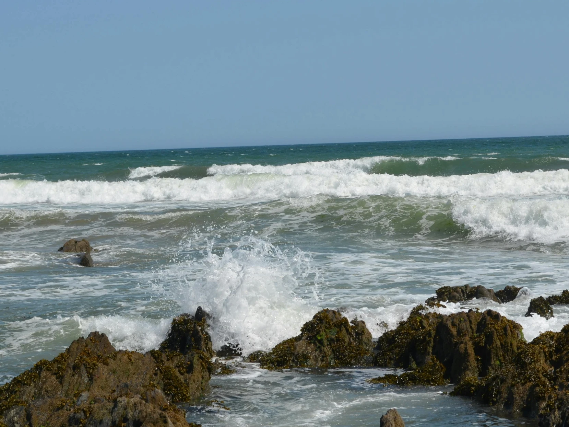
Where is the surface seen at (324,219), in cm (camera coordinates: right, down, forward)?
(131, 18, 4839)

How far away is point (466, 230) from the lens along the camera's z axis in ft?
138

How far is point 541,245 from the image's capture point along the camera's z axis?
120 feet

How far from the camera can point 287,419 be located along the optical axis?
1361 cm

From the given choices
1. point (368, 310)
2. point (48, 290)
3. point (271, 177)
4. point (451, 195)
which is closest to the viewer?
point (368, 310)

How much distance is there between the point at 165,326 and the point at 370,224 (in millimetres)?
25669

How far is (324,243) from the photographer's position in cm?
3932

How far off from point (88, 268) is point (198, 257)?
3644mm

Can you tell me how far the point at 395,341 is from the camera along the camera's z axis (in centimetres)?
1803

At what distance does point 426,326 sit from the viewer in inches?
705

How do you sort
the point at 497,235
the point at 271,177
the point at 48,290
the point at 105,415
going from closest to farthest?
the point at 105,415, the point at 48,290, the point at 497,235, the point at 271,177

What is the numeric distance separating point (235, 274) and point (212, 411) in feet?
22.9

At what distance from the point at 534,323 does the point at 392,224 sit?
26.1 m

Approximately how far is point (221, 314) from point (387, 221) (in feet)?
87.0

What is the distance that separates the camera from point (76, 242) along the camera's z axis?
37.5 metres

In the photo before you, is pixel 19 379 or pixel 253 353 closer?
pixel 19 379

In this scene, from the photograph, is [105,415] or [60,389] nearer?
[105,415]

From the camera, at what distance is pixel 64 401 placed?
11244 millimetres

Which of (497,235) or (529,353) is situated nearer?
(529,353)

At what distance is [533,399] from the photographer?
13.2 meters

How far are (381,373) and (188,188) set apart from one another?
5842 cm

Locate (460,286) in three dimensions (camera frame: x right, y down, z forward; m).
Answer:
(2.74, 1.13, 23.14)

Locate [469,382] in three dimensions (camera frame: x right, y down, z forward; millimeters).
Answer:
(1832, 1674, 14784)
